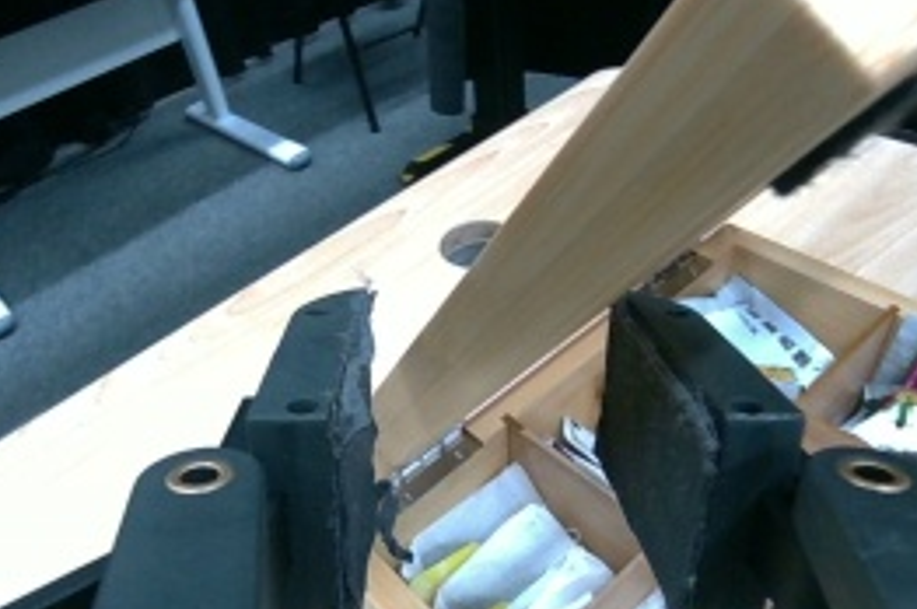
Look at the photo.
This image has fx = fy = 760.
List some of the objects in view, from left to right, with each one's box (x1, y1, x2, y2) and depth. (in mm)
1. white tea bag packet: [402, 462, 542, 581], 270 mm
2. white tea bag packet: [556, 416, 609, 486], 290 mm
3. white tea bag packet: [679, 276, 833, 399], 313 mm

